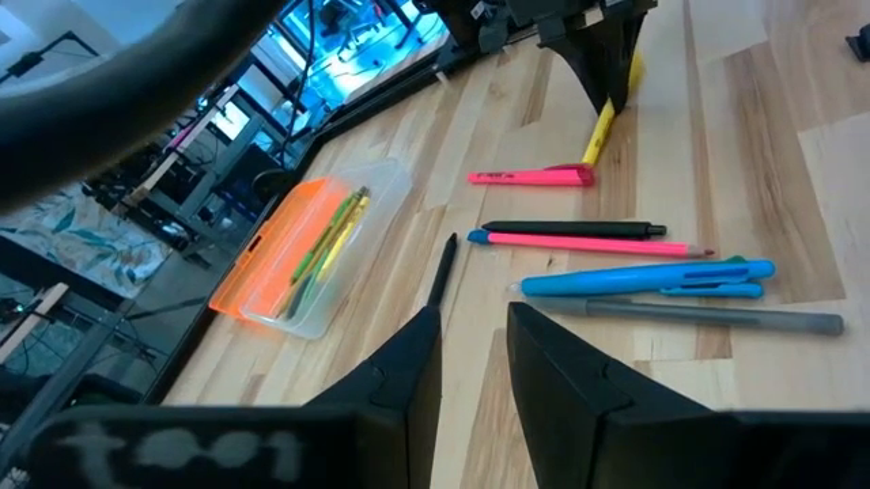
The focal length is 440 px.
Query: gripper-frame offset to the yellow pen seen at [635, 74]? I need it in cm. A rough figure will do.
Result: The hand-frame displacement from the fingertips to the yellow pen seen at [635, 74] is 16 centimetres right, 7 centimetres up and 30 centimetres forward.
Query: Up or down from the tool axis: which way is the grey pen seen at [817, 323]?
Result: In the gripper frame, pointing straight at the grey pen seen at [817, 323] requires the gripper to move down.
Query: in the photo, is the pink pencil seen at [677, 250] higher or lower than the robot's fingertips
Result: The pink pencil seen at [677, 250] is higher in the photo.
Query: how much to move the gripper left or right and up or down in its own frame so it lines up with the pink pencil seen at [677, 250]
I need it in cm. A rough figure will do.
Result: The gripper should go 12 centimetres right and 3 centimetres down.
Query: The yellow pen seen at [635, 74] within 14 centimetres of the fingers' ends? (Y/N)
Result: N.
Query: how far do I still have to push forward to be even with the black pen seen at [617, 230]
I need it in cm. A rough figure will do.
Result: It's 16 centimetres.
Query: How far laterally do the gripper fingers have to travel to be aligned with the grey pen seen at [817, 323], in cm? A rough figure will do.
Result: About 15 centimetres right.
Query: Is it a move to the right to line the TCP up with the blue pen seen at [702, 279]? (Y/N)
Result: Y.
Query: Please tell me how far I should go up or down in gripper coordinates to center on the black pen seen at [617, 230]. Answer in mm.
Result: The gripper's vertical error to the black pen seen at [617, 230], expressed in its own frame, is 26 millimetres down.
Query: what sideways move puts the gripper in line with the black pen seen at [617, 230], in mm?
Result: About 100 millimetres right.
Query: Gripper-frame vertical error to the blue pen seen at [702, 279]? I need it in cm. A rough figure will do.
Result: In gripper coordinates, the vertical correction needed to align with the blue pen seen at [702, 279] is 3 centimetres down.
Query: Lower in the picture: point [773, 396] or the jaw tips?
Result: In the picture, point [773, 396] appears lower than the jaw tips.
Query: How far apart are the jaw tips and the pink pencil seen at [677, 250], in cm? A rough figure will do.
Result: About 18 centimetres straight-line.
